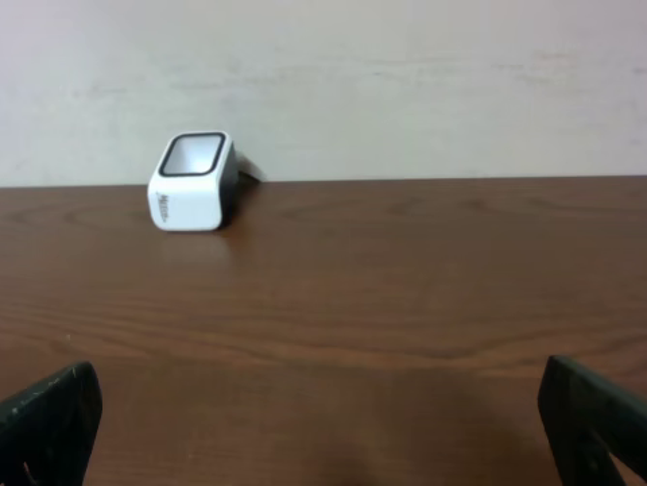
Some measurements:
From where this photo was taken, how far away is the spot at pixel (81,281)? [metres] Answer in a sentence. The spot at pixel (81,281) has a depth from the camera of 0.444 metres.
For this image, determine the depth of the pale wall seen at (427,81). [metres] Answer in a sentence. From where the picture was taken, the pale wall seen at (427,81) is about 0.534 metres away.
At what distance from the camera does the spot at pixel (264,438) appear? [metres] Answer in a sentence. The spot at pixel (264,438) has a depth from the camera of 0.277 metres.
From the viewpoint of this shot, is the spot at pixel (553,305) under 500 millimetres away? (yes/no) yes
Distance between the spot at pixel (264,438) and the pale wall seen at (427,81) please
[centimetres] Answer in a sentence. The estimated distance from the pale wall seen at (427,81) to the spot at pixel (264,438) is 44.2 centimetres.
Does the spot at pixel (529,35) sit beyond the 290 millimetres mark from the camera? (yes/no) yes
